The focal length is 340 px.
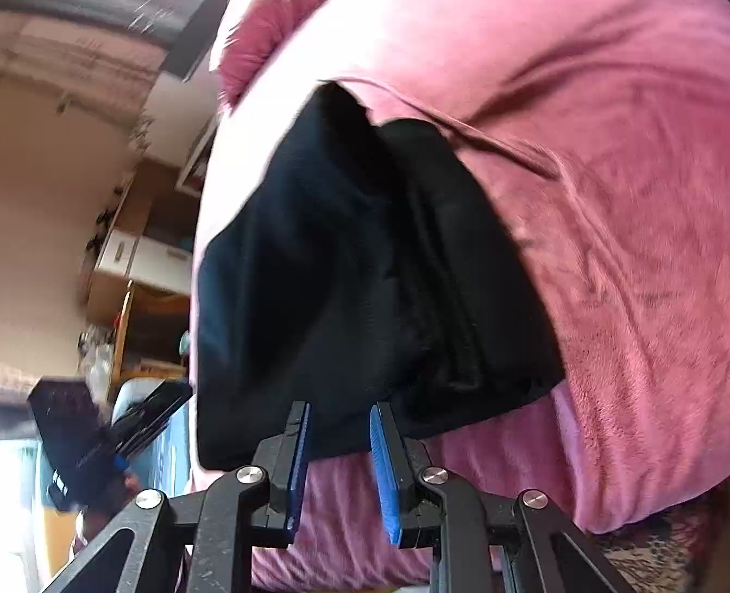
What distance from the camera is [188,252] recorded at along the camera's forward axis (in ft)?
5.75

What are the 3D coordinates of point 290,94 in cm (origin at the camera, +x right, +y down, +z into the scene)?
(-12.5, -36.6, 51.1)

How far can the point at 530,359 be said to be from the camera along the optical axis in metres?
0.12

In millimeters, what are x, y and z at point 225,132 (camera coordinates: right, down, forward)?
(-399, -495, 846)

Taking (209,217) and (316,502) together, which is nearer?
(316,502)

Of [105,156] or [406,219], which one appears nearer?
[406,219]

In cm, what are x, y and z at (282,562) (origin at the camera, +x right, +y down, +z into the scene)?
(-6.7, 23.2, 21.7)

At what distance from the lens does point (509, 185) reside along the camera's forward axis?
0.18 metres

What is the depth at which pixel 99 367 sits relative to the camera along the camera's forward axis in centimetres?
102.8

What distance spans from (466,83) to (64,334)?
2026mm

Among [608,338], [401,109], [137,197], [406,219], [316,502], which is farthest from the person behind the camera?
[137,197]

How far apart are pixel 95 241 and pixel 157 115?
0.87m

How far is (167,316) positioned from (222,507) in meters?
1.63

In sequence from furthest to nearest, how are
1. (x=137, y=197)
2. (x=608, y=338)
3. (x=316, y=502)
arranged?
(x=137, y=197)
(x=316, y=502)
(x=608, y=338)

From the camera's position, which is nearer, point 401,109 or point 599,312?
point 599,312

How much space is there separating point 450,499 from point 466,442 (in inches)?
3.76

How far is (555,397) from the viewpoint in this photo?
126 mm

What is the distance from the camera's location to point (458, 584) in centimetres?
4.0

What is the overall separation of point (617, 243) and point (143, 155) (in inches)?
93.57

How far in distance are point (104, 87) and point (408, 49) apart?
1.95 m

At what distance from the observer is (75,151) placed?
1.43 meters

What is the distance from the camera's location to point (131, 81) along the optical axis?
1.22m

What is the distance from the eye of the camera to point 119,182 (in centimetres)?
175.3
